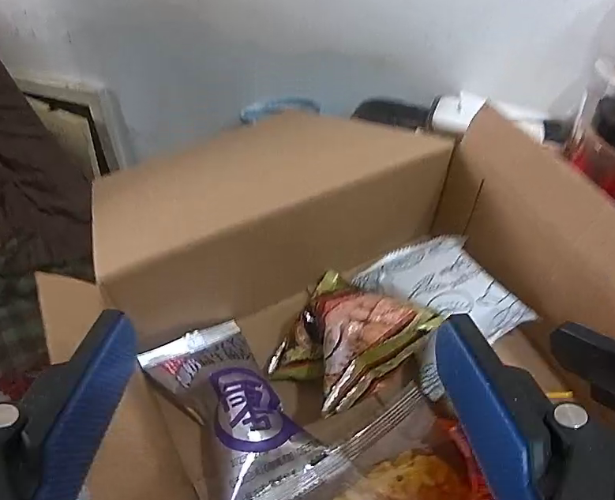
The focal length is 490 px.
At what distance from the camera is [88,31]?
2.099ft

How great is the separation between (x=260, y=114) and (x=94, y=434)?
0.582 metres

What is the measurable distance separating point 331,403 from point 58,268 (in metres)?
0.590

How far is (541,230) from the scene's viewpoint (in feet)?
0.855

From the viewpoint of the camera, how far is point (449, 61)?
0.476 m

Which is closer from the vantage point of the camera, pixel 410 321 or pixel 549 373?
pixel 410 321

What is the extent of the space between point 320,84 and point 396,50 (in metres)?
0.110

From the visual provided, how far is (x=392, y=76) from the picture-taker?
1.695ft

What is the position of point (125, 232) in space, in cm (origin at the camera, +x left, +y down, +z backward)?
(10.7, -0.9, -27.3)

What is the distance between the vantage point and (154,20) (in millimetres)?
582

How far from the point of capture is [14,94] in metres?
0.612

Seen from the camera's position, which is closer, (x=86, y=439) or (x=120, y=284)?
(x=86, y=439)

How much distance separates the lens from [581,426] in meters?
0.073

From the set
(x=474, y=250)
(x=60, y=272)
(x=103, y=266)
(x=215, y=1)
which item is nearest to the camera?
(x=103, y=266)

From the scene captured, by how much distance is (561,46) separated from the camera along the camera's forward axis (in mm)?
409

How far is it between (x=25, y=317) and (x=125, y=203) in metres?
0.407

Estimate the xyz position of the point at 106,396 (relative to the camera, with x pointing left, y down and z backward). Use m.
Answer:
(0.042, 0.033, -0.095)

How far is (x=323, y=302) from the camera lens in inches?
10.52

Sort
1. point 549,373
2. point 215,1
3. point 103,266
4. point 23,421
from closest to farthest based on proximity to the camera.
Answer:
point 23,421 < point 103,266 < point 549,373 < point 215,1

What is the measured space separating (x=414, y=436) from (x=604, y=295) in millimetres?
128

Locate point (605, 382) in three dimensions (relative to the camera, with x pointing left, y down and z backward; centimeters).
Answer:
(-9.1, 4.4, -12.6)

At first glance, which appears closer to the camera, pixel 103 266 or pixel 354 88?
pixel 103 266

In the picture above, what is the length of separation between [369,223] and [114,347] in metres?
0.228
